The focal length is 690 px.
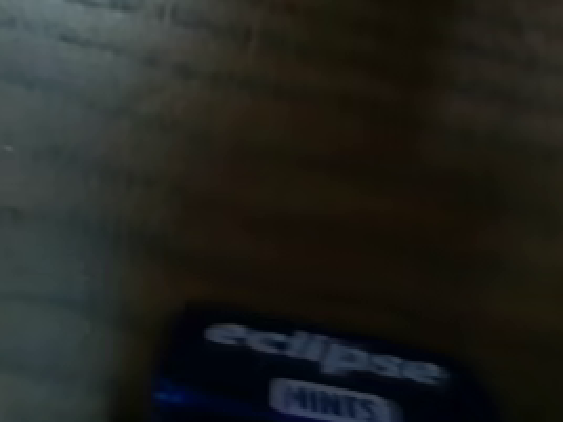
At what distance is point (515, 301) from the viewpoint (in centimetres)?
9.0

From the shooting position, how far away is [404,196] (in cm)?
8.6

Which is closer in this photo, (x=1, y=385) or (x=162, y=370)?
(x=162, y=370)

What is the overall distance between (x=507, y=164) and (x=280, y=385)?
1.54 inches

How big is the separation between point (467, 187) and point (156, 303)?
43mm

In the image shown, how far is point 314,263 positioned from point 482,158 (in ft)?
0.08

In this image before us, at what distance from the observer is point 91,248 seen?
0.09 meters

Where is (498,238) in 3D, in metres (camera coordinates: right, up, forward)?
(0.028, -0.004, 0.088)

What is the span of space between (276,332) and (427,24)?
0.04 meters

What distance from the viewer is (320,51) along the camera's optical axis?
8.2 centimetres

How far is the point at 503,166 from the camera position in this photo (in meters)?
0.09

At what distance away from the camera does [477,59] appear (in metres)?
0.08

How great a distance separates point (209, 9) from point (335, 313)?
42mm

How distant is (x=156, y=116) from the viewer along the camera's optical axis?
0.275 ft

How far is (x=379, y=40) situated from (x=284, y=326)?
0.04 meters

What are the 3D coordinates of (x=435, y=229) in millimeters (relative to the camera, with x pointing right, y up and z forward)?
(20, -2, 88)

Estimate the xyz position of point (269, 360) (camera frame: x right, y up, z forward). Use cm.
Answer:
(-0.1, -1.7, 7.9)

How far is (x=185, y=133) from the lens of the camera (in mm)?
85

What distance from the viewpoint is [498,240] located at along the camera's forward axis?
88 millimetres
